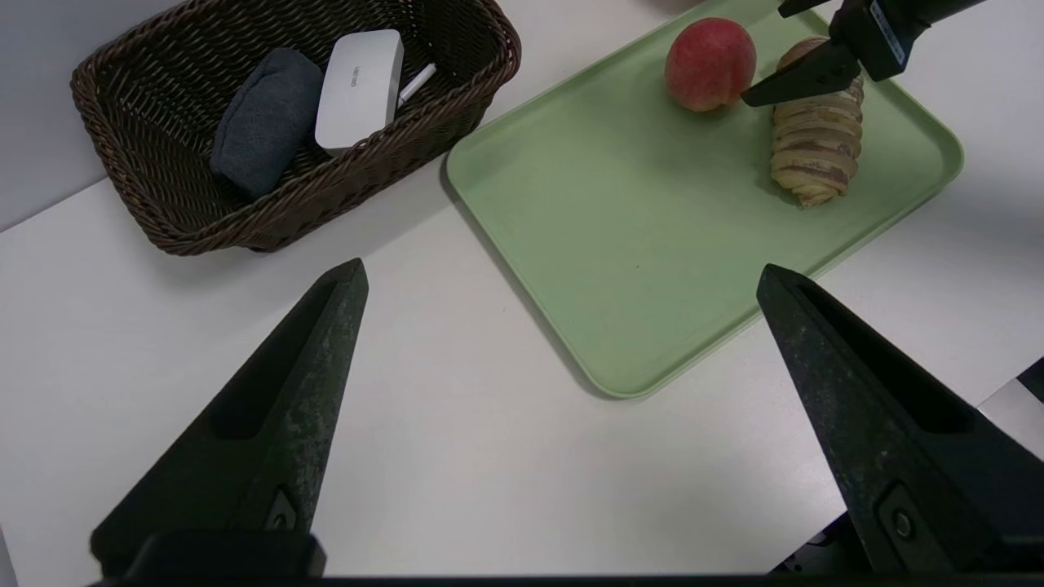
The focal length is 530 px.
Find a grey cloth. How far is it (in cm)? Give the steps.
Location: (266, 125)
Edge pixels: (227, 177), (311, 62)
Span in pixels = √((311 - 227)² + (177 - 62)²) = 142 px
Real span ≈ 12.2 cm
Depth = focal length · real span / span in pixels = 530 · 12.2 / 142 = 45.5 cm
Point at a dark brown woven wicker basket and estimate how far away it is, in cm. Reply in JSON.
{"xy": [157, 82], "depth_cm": 42.2}
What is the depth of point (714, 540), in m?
0.362
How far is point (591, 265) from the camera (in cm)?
43.2
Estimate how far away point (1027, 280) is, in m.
0.409
